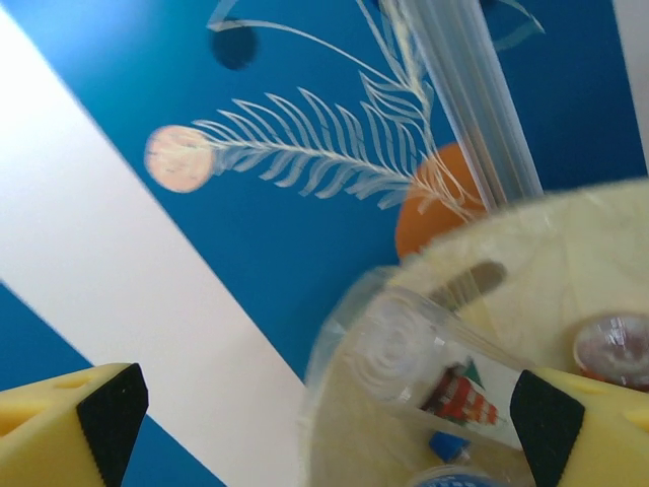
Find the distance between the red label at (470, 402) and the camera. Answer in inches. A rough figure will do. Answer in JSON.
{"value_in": 8}
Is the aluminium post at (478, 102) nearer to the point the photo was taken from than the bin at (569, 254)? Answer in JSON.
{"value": false}
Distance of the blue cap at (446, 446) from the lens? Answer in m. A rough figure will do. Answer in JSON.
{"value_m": 0.27}
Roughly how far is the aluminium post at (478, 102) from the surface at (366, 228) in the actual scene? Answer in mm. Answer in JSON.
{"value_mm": 145}
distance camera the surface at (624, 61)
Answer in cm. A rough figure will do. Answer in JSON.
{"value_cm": 24}
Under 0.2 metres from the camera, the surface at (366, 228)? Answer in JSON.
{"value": false}
